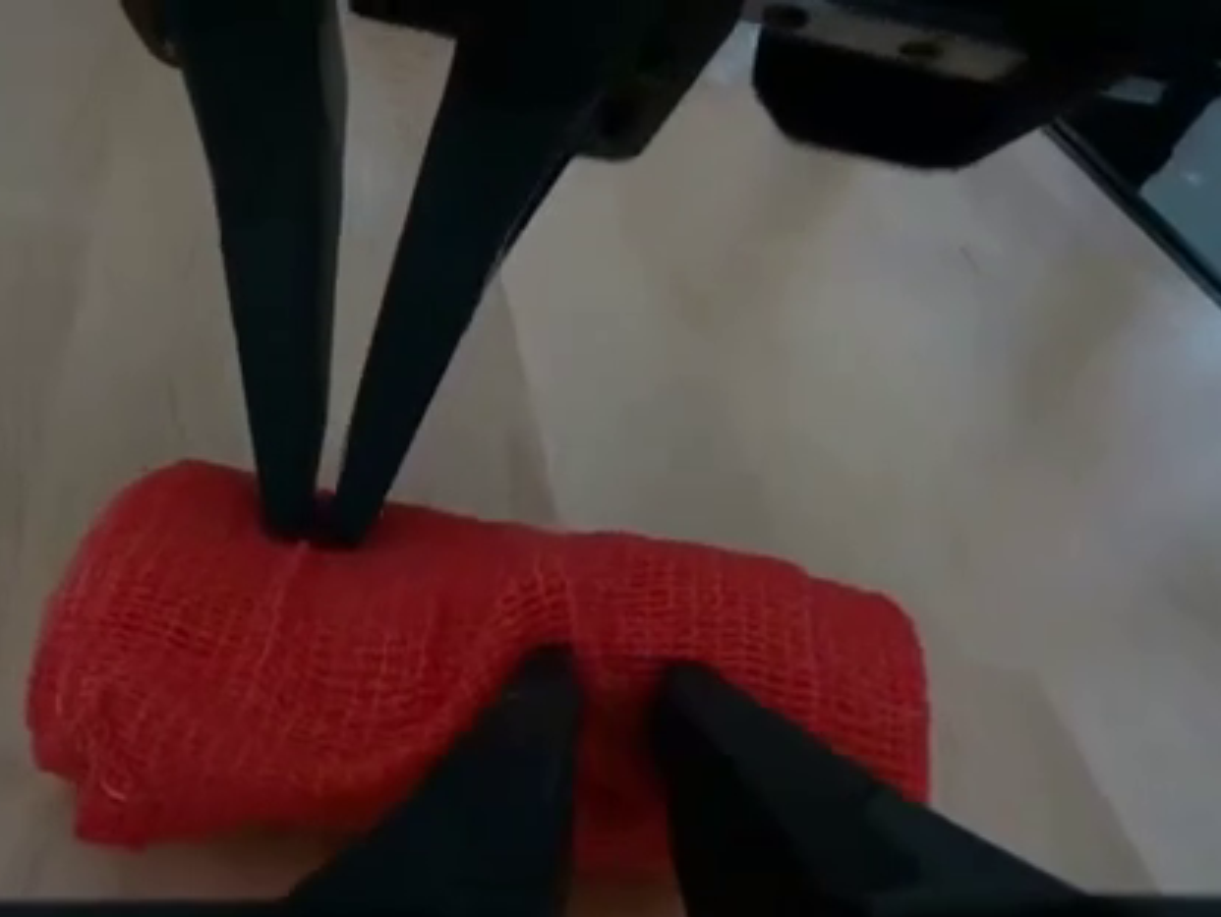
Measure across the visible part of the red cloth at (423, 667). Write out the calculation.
Real size ≈ 10.5 cm
Edges: (39, 647), (923, 693)
Size in pixels = √((923 − 39)² + (693 − 647)²) = 885 px
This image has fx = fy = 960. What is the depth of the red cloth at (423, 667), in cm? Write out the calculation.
Distance from the camera = focal length × real size / size in pixels = 960 × 10.5 / 885 = 11.4 cm
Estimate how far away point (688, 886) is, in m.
0.09
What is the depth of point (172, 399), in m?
0.17
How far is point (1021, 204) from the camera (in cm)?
31.8
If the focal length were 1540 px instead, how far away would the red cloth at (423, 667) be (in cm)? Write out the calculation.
Distance from the camera = focal length × real size / size in pixels = 1540 × 10.5 / 885 = 18.3 cm
